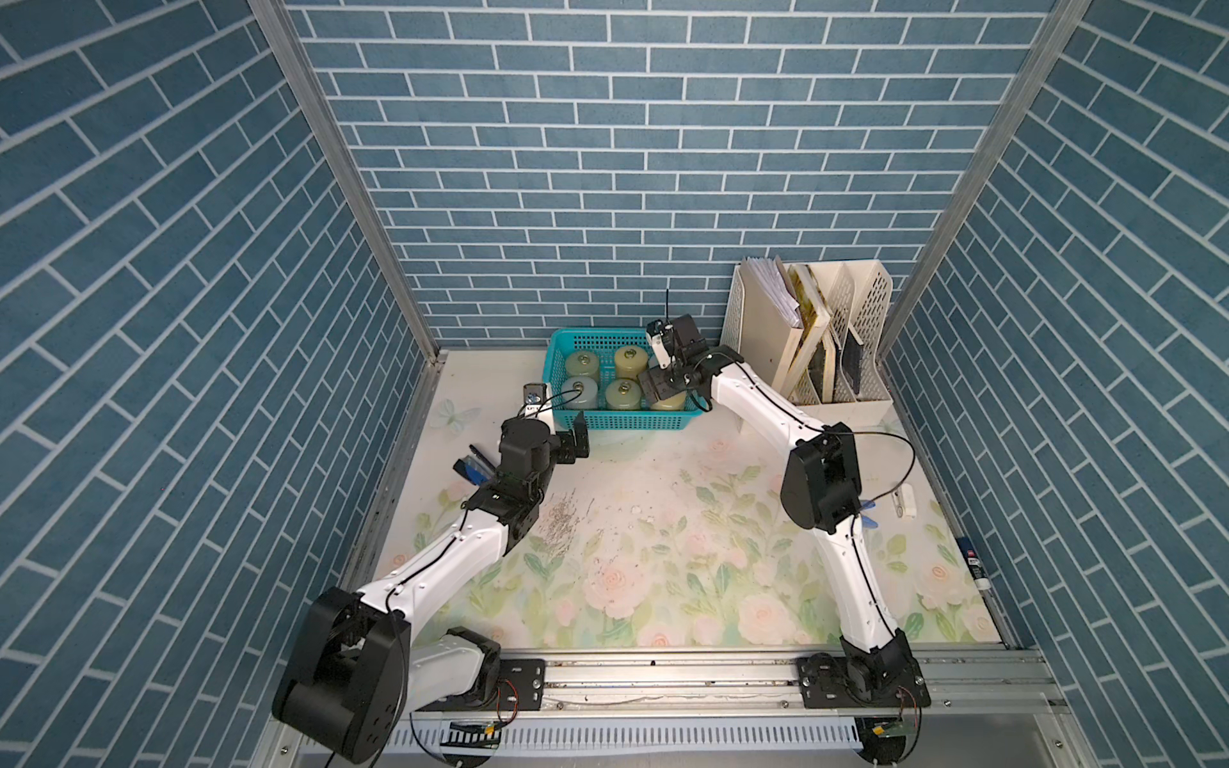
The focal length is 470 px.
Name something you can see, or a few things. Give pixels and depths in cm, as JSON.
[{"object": "papers in organizer", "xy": [769, 274], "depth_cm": 96.3}, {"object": "yellow book in organizer", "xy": [808, 316], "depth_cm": 94.4}]
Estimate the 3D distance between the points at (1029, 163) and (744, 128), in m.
0.487
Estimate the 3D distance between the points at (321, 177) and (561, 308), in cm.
53.1
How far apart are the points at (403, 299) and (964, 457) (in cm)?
128.6
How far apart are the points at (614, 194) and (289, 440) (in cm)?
72.8
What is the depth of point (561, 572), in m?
0.875
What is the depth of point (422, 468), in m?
1.012
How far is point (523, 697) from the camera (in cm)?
73.8
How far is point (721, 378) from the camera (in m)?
0.715
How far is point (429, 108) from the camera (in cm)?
82.5
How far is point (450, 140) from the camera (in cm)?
86.7
